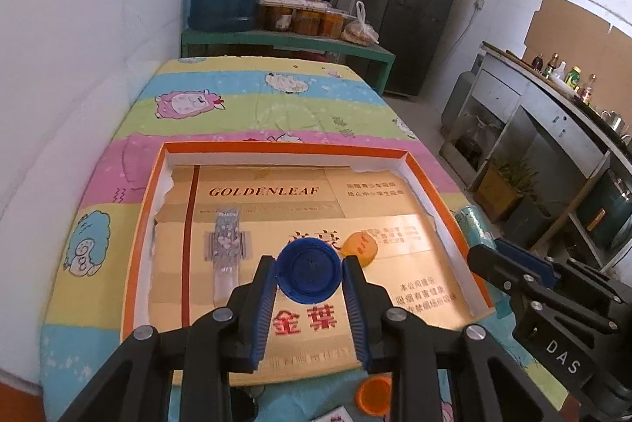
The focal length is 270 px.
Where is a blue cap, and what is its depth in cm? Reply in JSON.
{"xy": [307, 266], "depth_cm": 11.8}
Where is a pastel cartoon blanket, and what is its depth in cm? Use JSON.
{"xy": [230, 98], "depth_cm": 41.7}
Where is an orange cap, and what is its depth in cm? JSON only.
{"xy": [373, 398], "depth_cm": 14.4}
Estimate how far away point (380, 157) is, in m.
0.329
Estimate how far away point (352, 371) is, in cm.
16.1
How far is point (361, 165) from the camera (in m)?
0.330
